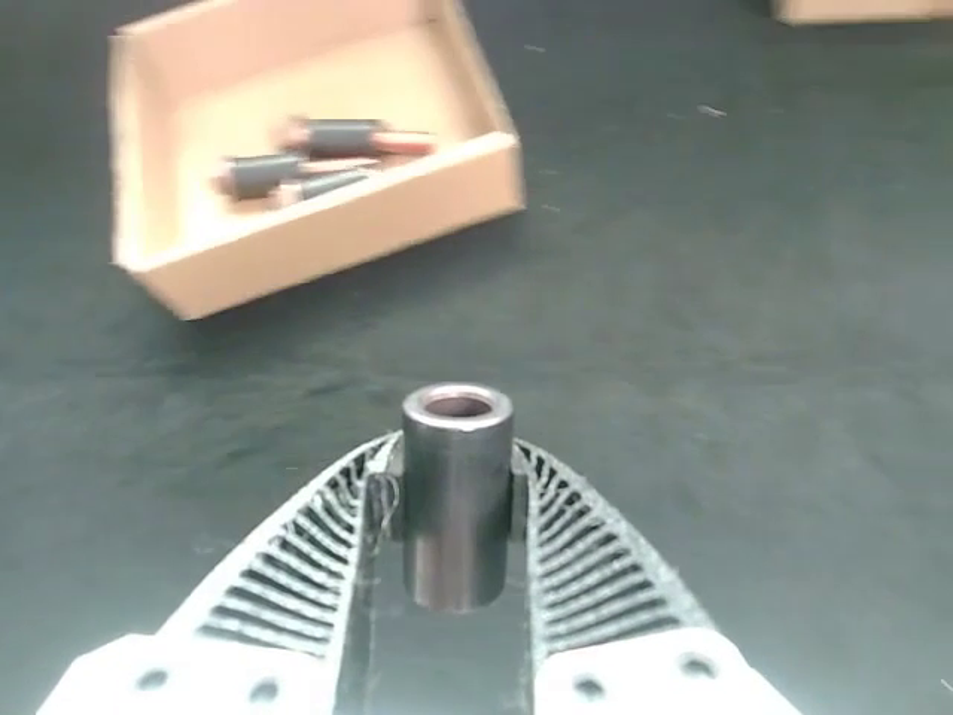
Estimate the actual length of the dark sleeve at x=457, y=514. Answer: 1.6 in
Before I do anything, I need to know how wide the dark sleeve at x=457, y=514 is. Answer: 0.8 in
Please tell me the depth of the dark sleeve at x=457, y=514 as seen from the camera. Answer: 4.6 in
